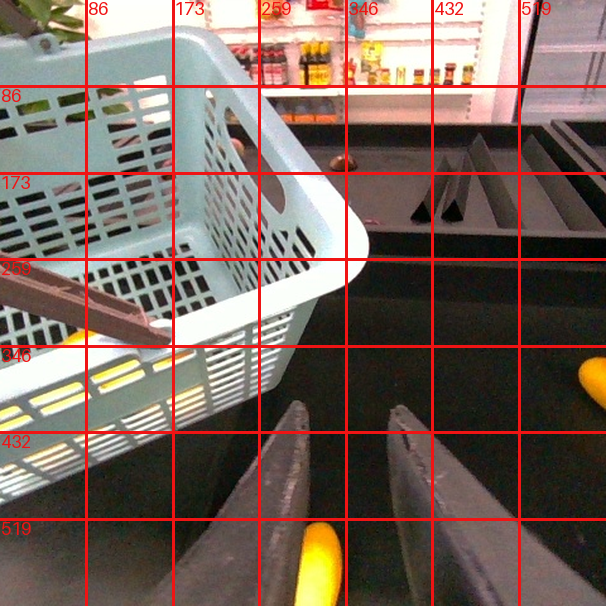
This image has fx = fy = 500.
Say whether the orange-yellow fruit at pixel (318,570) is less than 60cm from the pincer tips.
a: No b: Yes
b: Yes
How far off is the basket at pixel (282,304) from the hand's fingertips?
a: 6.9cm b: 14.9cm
b: 14.9cm
